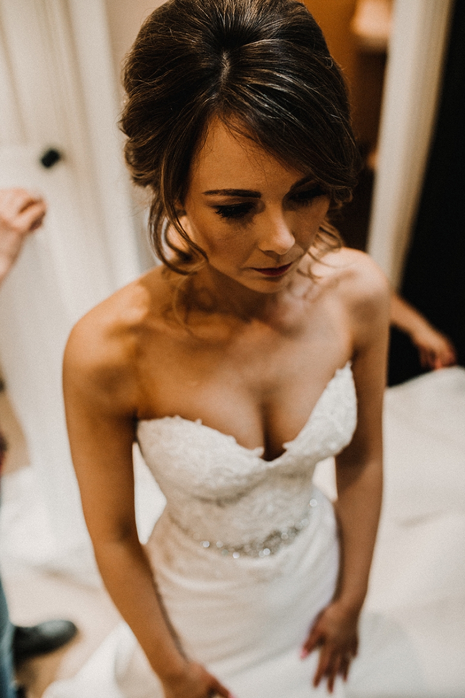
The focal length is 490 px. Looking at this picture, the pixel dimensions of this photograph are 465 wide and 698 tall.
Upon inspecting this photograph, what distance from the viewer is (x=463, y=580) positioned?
1005 mm

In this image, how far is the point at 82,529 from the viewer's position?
5.14ft

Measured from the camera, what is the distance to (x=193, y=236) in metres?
0.61

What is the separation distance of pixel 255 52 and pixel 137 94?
5.1 inches

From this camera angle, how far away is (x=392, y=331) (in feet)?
5.95

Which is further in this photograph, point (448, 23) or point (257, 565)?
point (448, 23)

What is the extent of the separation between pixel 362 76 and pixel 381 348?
1.33 metres

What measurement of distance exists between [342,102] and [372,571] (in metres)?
0.98

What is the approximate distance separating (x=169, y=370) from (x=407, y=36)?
1.41 metres

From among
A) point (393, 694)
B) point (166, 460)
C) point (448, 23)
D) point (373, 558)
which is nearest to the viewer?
point (166, 460)

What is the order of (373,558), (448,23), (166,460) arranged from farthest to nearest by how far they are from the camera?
(448,23) → (373,558) → (166,460)

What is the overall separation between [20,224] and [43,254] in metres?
0.21

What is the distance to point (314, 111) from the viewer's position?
478mm

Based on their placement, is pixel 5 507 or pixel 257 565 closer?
pixel 257 565

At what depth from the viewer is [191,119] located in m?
0.48

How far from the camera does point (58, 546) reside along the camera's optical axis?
63.7 inches

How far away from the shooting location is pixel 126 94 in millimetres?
536

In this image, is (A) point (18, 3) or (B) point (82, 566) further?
(B) point (82, 566)

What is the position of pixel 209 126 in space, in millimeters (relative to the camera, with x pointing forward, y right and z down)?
(477, -22, -218)

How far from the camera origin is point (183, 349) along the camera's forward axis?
729 millimetres

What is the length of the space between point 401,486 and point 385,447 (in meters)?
0.13

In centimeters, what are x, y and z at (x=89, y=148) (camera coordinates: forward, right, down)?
(103, -30, -43)

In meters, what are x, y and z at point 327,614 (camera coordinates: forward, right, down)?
(0.92, 0.18, 0.50)
